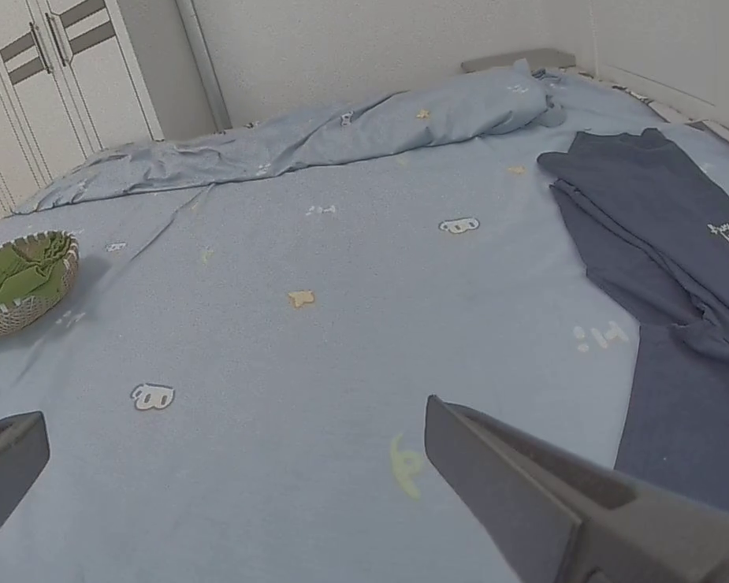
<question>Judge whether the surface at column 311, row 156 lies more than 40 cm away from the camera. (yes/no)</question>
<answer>yes</answer>
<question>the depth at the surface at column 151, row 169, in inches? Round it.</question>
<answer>approx. 38 in</answer>
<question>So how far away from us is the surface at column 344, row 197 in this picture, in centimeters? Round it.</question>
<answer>approx. 70 cm</answer>
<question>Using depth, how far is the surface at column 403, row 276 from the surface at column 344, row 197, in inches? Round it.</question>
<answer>approx. 10 in</answer>
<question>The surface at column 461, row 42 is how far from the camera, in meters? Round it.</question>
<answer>approx. 1.58 m</answer>
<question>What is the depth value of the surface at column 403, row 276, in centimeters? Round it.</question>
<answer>approx. 49 cm</answer>
